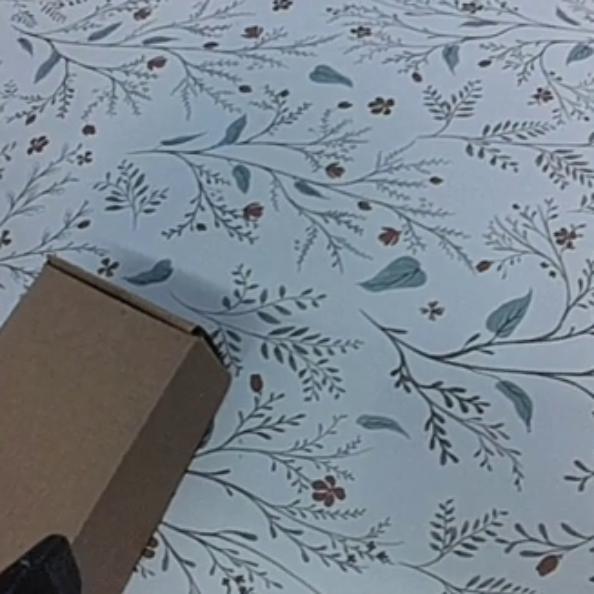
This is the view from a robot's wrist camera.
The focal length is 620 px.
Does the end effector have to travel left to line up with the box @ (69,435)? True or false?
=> true
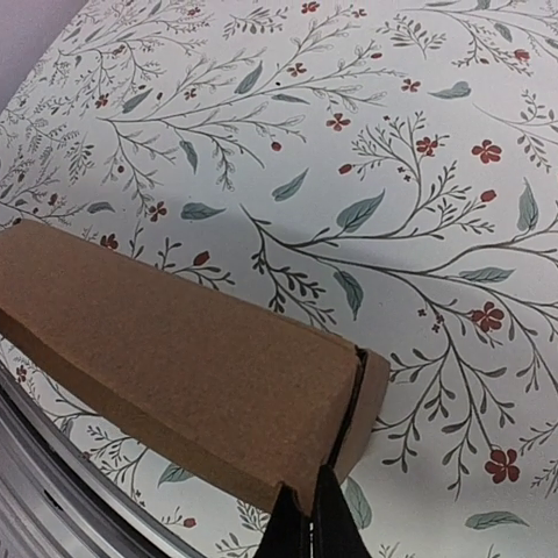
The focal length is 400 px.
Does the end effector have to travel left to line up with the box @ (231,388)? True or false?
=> true
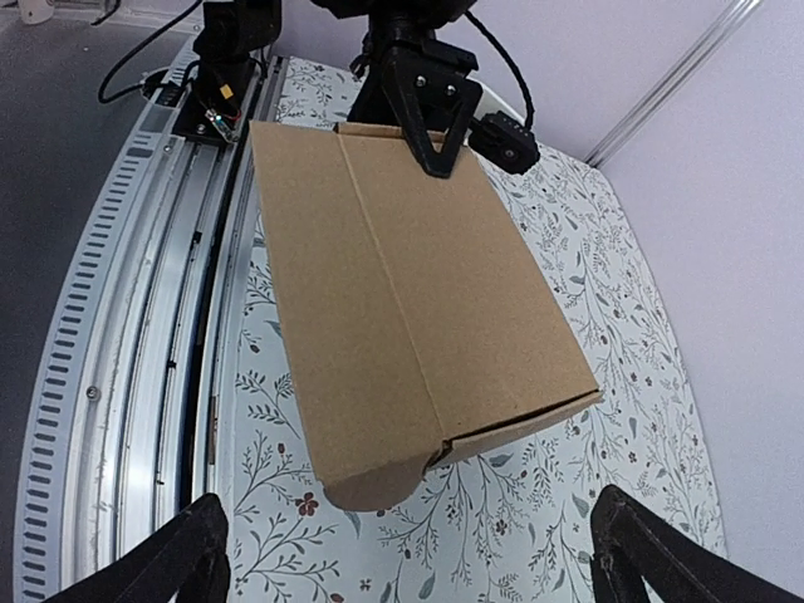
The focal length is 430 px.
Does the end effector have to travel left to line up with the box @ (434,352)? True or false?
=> false
